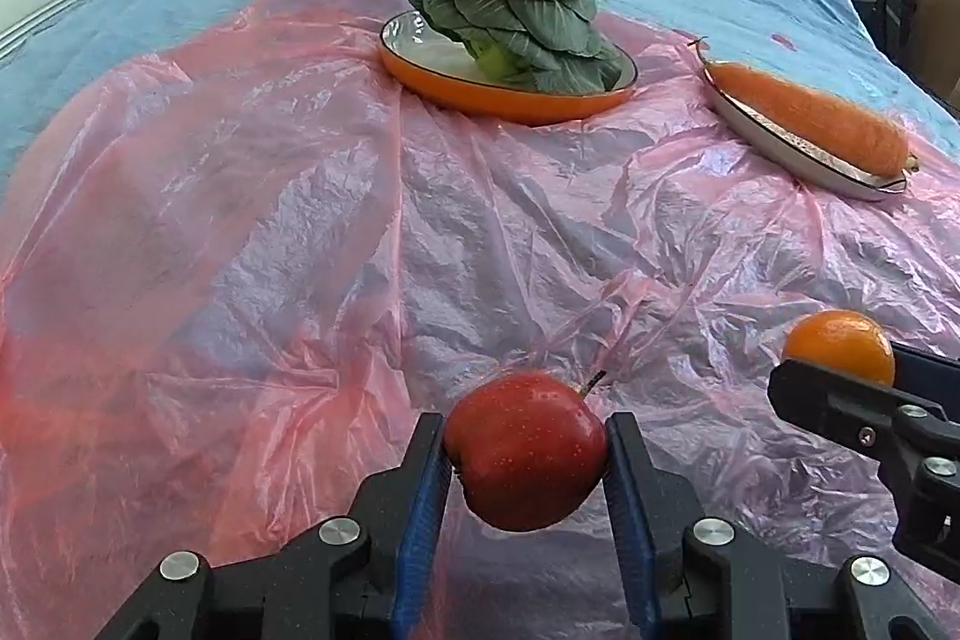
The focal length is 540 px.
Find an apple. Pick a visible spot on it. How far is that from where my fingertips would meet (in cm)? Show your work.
Where the fingertips would meet: pixel (520, 432), depth ≈ 13.1 cm
Apple: pixel (526, 460), depth ≈ 9.8 cm
Forward = object depth - fingertip depth = 9.8 - 13.1 = -3.3 cm
Right of the fingertips ≈ 0.1 cm
Down from the fingertips ≈ -0.3 cm
Total distance = √(forward² + right² + down²) = √((-3.3)² + 0.1² + (-0.3)²) = 3.3 cm
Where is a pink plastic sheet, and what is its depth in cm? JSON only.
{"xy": [308, 223], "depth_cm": 19.0}
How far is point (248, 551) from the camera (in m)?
0.102
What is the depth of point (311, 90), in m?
0.262
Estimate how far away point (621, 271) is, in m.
0.213
